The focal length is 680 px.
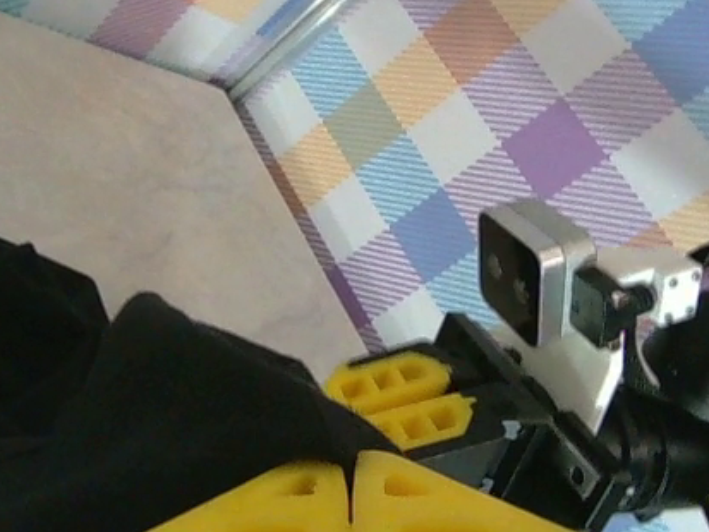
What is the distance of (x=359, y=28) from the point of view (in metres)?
0.88

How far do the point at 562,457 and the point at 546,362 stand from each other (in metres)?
0.04

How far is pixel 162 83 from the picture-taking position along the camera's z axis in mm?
772

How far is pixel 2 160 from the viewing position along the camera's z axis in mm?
503

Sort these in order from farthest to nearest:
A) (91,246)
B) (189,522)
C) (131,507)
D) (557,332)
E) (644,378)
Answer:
(91,246), (644,378), (557,332), (131,507), (189,522)

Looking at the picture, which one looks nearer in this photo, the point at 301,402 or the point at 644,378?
the point at 301,402

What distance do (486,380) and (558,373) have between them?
0.03m

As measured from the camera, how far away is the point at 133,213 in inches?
23.34

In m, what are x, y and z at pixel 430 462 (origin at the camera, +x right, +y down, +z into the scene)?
(0.024, 0.063, 0.221)

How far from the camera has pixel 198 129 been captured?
0.78 metres

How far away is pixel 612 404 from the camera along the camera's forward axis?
0.895 feet

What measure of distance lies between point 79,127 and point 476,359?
18.69 inches

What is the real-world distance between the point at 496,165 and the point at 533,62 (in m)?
0.13

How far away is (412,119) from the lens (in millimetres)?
851

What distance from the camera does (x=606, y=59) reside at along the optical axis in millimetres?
743

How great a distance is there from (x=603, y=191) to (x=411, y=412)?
0.59 meters

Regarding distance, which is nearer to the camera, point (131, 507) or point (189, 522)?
point (189, 522)

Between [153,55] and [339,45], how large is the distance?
0.801 feet

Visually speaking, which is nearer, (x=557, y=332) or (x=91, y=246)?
(x=557, y=332)

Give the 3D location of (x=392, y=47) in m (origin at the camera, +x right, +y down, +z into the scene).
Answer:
(0.049, -0.283, 0.860)

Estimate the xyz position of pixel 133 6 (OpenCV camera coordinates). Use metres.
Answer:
(-0.241, -0.283, 0.716)

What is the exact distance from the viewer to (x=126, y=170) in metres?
0.62

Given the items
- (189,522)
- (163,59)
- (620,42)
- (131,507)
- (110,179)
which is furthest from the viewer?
(163,59)
